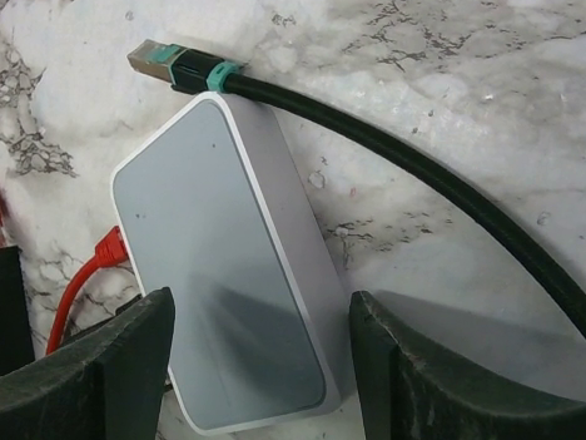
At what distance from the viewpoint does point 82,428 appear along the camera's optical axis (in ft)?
0.26

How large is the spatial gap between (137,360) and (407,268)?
3.08 inches

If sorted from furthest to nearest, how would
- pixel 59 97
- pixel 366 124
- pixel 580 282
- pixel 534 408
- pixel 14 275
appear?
1. pixel 14 275
2. pixel 59 97
3. pixel 366 124
4. pixel 580 282
5. pixel 534 408

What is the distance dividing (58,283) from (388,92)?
20.6 cm

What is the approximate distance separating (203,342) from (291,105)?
8.3cm

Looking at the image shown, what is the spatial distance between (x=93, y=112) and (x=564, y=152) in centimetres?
19.3

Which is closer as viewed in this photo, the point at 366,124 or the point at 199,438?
the point at 366,124

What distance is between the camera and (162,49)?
0.18m

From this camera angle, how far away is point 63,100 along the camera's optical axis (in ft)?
0.79

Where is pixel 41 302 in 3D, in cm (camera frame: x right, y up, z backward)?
(-14.3, -4.7, -27.2)

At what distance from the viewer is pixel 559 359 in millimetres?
121

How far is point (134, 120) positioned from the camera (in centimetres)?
20.9

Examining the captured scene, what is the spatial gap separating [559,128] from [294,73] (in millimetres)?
79

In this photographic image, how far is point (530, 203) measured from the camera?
12.2 centimetres

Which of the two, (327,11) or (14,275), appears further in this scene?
(14,275)

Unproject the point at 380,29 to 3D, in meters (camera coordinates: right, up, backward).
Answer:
(0.025, 0.054, -0.141)

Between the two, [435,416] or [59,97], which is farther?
[59,97]

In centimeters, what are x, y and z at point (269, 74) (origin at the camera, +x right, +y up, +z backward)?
(-0.8, 4.8, -16.5)

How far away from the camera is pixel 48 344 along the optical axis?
10.04 inches

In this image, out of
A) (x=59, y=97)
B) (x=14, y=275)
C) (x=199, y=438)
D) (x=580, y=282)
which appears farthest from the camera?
(x=14, y=275)

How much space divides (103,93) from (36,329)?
14.9 cm

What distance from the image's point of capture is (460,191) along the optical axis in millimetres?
129

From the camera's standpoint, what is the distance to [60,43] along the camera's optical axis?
0.24m
